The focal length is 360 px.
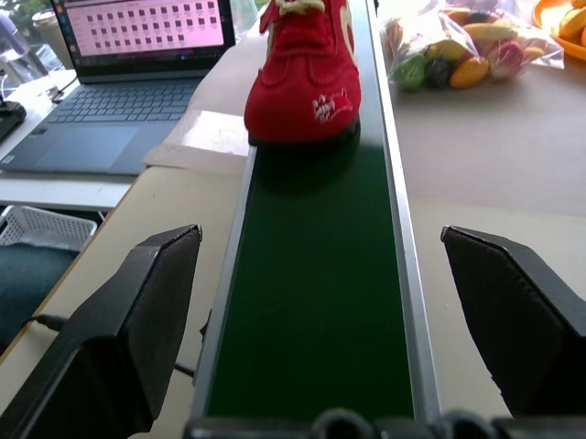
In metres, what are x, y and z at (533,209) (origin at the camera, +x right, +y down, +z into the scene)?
(0.168, -0.008, 0.248)

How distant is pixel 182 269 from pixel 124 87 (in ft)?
2.118

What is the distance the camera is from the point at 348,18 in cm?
20.7

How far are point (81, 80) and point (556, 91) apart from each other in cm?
72.8

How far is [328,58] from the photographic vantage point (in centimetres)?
18.1

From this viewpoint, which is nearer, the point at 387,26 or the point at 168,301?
the point at 168,301

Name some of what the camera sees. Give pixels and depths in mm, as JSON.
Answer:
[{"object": "shoe", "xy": [308, 79], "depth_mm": 181}]

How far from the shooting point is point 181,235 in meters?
0.089

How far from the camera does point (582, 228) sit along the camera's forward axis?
233mm

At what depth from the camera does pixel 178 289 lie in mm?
84

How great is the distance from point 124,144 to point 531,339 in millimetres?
531

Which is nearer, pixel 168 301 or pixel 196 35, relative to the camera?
pixel 168 301

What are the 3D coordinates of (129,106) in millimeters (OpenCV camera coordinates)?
(-258, -184, 574)

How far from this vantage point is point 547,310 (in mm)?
63

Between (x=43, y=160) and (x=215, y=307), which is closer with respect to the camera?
(x=215, y=307)

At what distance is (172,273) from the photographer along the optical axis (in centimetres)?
8.0

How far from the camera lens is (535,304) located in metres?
0.066

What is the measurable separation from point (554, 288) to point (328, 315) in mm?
77
